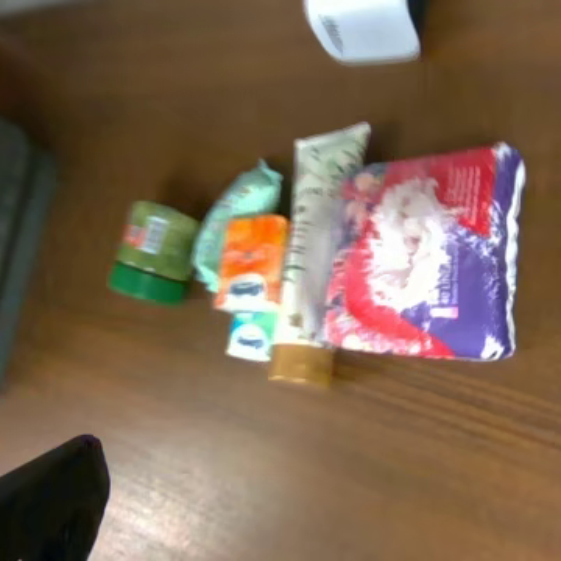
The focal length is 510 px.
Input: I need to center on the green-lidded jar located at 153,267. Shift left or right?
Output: left
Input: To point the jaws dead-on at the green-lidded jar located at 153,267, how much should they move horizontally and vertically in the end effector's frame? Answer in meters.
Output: 0.176 m left / 0.105 m down
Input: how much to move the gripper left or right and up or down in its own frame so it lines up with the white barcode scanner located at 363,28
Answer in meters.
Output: 0.008 m right / 0.086 m up
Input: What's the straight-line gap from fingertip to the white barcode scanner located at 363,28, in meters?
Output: approximately 0.389 m
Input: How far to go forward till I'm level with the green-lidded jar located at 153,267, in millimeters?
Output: approximately 336 mm
